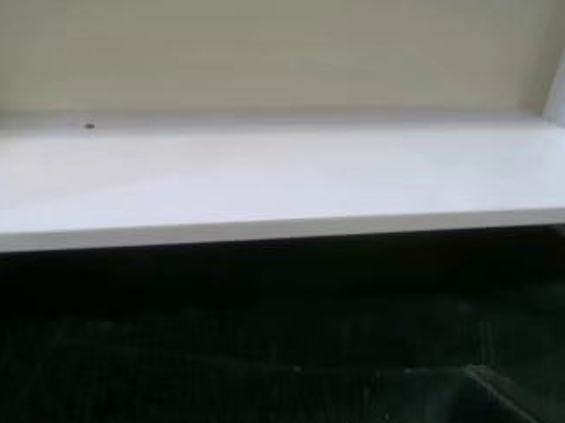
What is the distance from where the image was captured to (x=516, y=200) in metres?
0.402

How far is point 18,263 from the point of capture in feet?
1.333

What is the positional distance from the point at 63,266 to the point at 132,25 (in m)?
0.199

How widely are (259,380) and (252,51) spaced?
27.7cm

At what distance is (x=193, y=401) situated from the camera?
0.320m

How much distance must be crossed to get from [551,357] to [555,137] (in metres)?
0.215

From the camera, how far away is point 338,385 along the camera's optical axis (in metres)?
0.349

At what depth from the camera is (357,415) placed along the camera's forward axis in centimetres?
33.2

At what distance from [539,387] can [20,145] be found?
372mm

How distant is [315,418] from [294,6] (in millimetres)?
323

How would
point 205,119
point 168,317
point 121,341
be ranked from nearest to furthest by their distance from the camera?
point 121,341, point 168,317, point 205,119

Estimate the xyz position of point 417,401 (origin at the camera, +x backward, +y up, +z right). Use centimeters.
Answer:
(-34.7, -10.8, 7.4)

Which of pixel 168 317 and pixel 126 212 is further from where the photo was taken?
pixel 168 317

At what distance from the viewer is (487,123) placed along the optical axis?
55.0cm

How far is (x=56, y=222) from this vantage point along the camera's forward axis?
0.297 m

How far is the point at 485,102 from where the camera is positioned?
58.9cm

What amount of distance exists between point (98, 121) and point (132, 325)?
0.587 ft

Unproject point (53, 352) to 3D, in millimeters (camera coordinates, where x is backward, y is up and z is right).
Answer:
(-333, -86, -139)

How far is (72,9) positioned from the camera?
1.382 feet

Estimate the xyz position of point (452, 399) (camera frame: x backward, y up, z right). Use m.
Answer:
(-0.354, -0.107, 0.094)

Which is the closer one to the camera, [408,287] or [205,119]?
[408,287]

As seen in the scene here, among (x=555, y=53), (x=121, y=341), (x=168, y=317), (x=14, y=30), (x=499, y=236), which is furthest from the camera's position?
(x=555, y=53)

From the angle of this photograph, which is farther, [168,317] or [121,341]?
[168,317]
